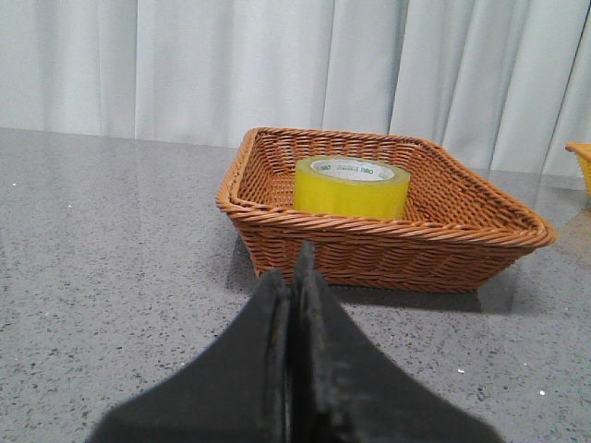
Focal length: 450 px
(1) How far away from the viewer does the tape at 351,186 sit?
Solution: 392mm
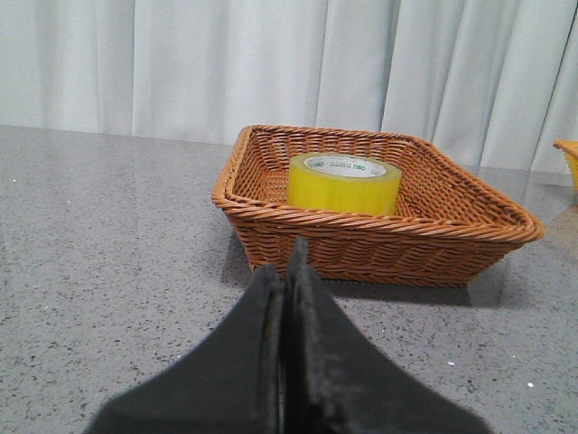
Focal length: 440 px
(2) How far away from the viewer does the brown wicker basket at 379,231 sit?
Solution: 295mm
